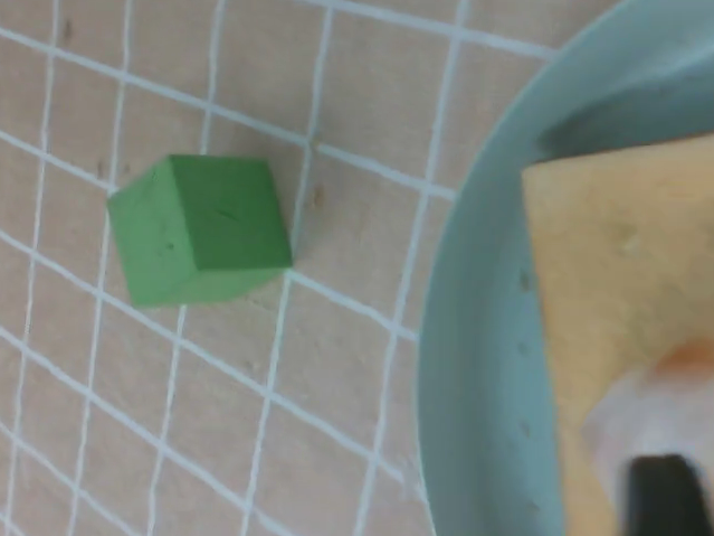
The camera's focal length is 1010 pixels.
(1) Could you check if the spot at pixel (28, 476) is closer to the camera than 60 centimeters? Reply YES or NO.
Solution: YES
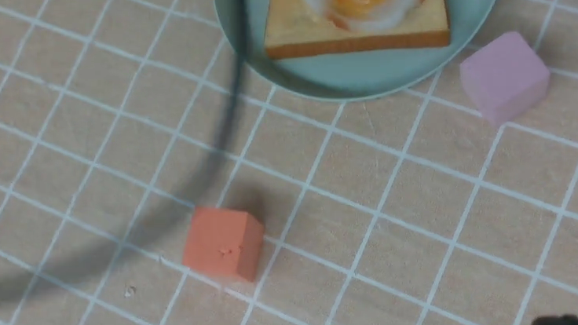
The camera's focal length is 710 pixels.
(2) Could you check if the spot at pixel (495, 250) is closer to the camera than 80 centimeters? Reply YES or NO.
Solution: YES
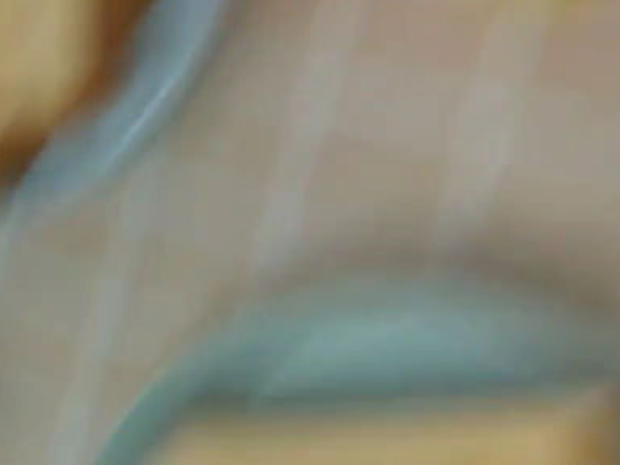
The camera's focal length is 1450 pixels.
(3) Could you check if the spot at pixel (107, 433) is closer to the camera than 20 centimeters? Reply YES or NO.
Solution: NO
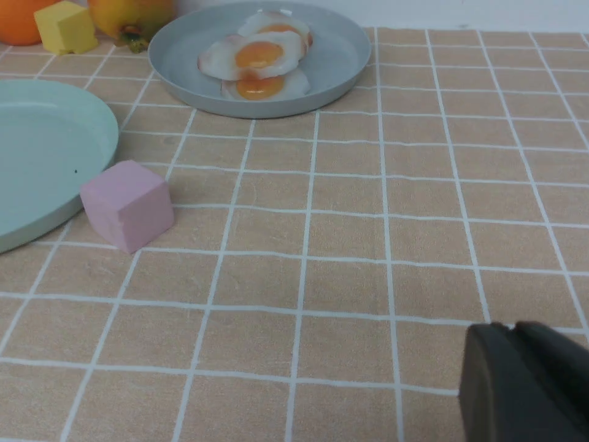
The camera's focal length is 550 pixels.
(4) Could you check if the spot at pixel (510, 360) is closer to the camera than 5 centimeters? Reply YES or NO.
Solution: NO
